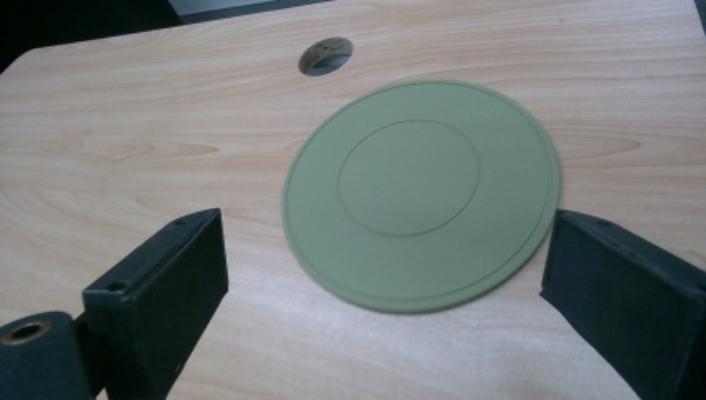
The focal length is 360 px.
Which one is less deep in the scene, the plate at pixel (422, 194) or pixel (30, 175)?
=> The plate at pixel (422, 194)
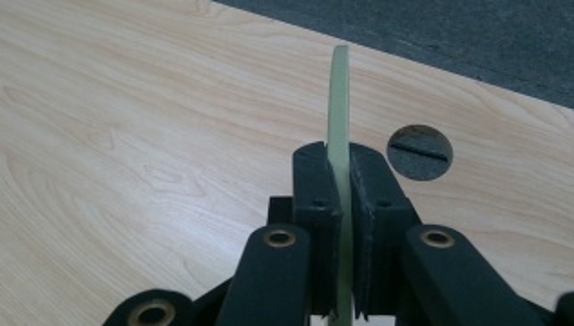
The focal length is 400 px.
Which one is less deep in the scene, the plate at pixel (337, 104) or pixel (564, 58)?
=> The plate at pixel (337, 104)
